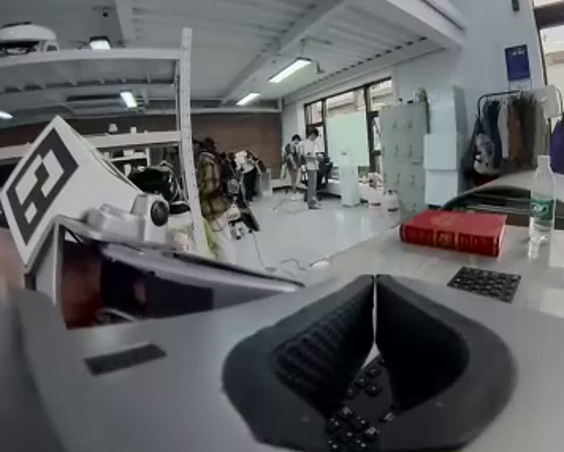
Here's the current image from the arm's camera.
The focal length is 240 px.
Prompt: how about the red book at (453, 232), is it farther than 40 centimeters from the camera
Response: yes

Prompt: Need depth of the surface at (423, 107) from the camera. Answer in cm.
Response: 255.8 centimeters

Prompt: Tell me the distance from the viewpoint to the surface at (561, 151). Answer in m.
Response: 1.217 meters

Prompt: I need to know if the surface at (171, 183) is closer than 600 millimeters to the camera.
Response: no

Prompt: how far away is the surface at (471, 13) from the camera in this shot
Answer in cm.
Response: 167.3 centimeters

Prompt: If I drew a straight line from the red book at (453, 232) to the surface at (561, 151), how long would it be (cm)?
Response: 247.0 centimeters

